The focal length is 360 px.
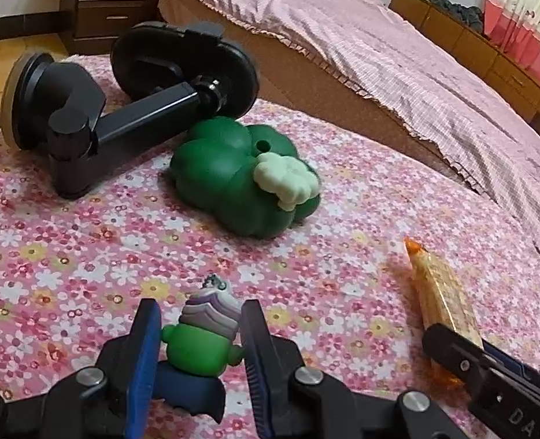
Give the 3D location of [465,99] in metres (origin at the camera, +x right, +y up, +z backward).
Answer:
(0.727, 0.421, -1.097)

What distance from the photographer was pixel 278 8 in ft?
3.377

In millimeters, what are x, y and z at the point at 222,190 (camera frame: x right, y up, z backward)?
(-25, 16, -187)

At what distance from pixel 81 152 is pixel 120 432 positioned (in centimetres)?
13.3

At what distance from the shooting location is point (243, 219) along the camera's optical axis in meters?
0.189

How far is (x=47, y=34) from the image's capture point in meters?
1.356

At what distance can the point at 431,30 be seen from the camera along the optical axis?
2.655m

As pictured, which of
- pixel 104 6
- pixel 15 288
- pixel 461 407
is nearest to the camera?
pixel 15 288

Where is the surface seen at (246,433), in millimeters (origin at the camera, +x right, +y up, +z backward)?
(-6, -86, -125)

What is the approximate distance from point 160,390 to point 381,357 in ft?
0.416

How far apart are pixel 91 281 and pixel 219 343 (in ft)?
0.250

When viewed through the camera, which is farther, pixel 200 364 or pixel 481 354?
pixel 481 354

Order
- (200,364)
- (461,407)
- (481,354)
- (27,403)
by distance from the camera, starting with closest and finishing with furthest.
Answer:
(27,403) → (200,364) → (481,354) → (461,407)

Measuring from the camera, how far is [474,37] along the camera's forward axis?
239.5 centimetres

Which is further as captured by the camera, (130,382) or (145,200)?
(145,200)

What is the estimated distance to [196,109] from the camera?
0.207m

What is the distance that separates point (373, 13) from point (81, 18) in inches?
61.00

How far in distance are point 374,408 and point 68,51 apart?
1.728m

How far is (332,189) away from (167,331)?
185 mm

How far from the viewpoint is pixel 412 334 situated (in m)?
0.194

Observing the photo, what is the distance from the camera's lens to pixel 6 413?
0.053 metres

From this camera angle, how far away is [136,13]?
1314 millimetres

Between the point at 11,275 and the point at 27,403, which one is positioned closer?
the point at 27,403
